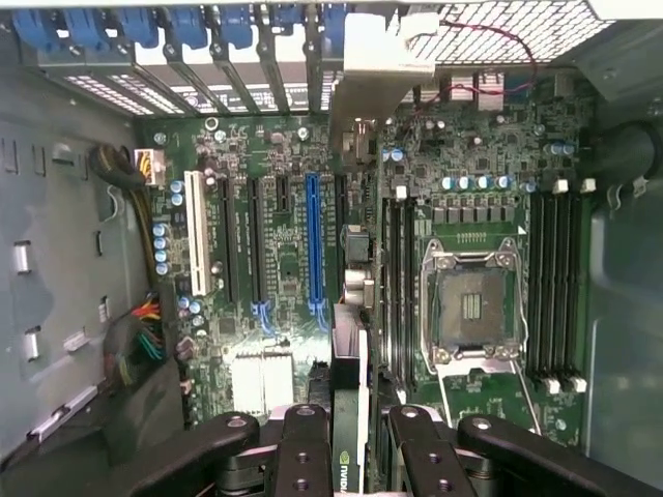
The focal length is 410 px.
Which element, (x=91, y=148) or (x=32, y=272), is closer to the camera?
(x=32, y=272)

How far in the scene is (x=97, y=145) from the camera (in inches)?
9.26

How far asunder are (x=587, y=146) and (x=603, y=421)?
0.20 metres

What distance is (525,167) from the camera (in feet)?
0.97

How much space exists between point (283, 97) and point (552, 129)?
19.6 centimetres

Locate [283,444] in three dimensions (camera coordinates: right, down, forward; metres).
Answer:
(-0.010, 0.042, 0.088)

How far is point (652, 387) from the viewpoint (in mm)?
253

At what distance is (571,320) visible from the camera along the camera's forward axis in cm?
30.6

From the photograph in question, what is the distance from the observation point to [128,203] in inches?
10.65

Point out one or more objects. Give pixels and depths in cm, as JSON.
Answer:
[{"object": "processor socket", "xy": [472, 307], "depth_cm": 30.5}]

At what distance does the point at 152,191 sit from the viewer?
0.947ft

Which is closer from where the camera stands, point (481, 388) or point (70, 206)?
point (70, 206)

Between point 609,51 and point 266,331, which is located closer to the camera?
point 609,51

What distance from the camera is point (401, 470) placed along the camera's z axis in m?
0.09

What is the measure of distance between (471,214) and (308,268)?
0.406 ft

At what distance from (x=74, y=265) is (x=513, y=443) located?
21.6cm

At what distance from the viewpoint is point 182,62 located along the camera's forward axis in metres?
0.18

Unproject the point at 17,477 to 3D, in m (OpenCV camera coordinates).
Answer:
(-0.124, 0.089, 0.160)
